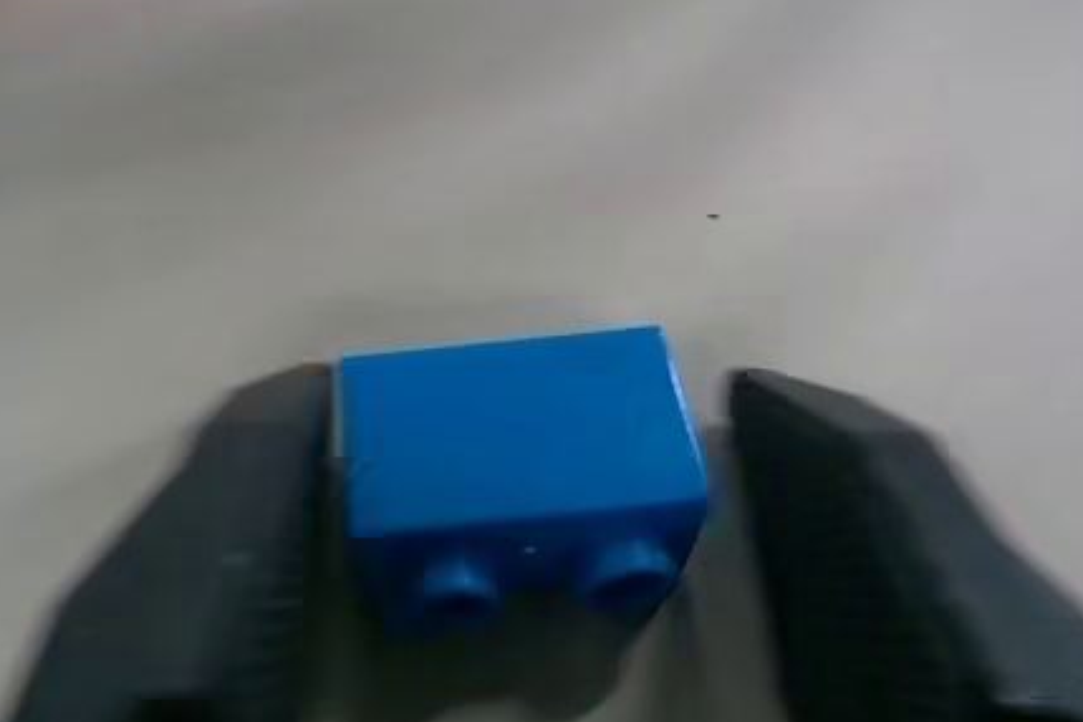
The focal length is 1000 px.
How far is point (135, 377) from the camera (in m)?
0.112
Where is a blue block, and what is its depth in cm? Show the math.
Pixel: (511, 463)
Endpoints: (350, 494), (702, 465)
Size in the image = √((702 − 350)² + (494 − 465)²) = 353 px
Real size ≈ 3.1 cm
Depth = focal length × real size ÷ size in the image = 1000 × 3.1 ÷ 353 = 8.8 cm
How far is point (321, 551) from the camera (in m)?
0.097
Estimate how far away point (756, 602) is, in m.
0.093
